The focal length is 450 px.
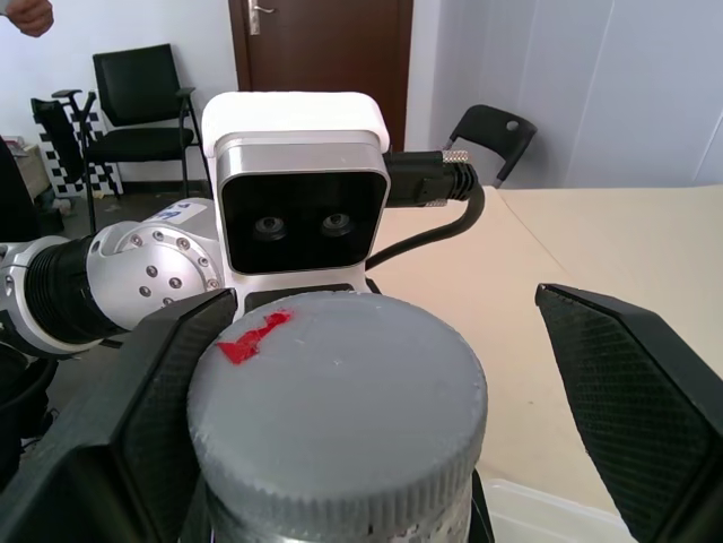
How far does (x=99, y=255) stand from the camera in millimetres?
210

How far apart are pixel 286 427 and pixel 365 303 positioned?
30mm

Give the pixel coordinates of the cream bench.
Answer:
[586,243]

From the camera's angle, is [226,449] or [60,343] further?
[60,343]

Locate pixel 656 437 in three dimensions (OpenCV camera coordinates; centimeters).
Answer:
(4.4, 2.4, 6.4)

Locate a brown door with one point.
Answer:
(322,45)

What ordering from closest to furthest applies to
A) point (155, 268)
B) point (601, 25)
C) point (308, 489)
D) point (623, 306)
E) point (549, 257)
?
point (308, 489), point (623, 306), point (155, 268), point (549, 257), point (601, 25)

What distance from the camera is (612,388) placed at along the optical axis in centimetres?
7.4

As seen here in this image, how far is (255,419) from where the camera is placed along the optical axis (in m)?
0.07

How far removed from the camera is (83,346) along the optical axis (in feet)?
0.79

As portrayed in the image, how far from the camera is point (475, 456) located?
6.5cm

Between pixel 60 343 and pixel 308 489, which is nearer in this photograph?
pixel 308 489

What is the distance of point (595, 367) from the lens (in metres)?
0.08

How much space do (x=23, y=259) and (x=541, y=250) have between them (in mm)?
470

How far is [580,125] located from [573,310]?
3.584 ft

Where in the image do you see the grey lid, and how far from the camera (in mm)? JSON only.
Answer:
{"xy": [338, 390], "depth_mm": 68}

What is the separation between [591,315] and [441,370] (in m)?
0.03

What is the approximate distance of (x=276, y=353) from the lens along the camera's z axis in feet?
0.24

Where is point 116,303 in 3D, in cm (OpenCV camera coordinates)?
(-11.3, 1.6, 21.0)

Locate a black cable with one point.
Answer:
(473, 204)

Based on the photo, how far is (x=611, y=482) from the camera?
0.243 feet
